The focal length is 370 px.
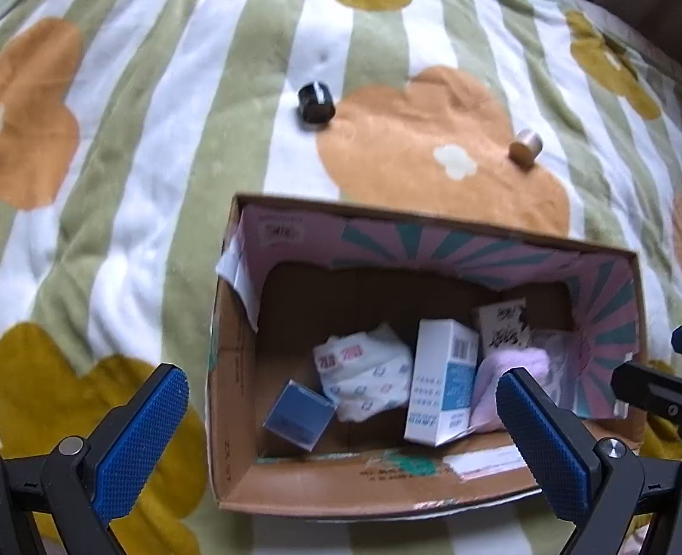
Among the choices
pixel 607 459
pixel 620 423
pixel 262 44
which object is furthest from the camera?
pixel 262 44

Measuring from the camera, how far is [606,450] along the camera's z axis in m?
0.060

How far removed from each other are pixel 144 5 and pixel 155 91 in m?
0.198

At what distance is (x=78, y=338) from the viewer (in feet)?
0.819

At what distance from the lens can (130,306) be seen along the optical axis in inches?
10.30

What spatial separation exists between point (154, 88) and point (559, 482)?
39.3 centimetres

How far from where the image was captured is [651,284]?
35.3 cm

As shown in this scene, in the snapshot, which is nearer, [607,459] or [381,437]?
[607,459]

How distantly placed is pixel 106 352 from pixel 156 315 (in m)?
0.057

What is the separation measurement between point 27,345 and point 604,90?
81.2 cm

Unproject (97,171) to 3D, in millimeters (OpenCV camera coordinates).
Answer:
(-219, -95, 270)

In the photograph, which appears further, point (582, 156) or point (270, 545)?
point (582, 156)

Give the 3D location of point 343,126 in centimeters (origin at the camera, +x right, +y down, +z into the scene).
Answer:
(0.2, -13.6, 31.6)

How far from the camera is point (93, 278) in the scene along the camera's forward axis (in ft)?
0.853

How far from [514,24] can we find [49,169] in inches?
26.61

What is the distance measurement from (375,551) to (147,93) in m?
0.443

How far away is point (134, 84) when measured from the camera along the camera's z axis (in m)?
0.292

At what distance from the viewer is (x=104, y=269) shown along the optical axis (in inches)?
10.29

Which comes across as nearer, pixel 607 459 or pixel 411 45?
pixel 607 459

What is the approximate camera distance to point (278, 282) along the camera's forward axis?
0.287m

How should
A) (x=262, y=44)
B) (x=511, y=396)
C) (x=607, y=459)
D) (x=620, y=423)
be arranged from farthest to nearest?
(x=262, y=44), (x=620, y=423), (x=511, y=396), (x=607, y=459)

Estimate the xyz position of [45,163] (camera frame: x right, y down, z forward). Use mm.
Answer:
(-298, -114, 271)

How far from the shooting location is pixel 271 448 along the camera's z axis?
0.249 metres
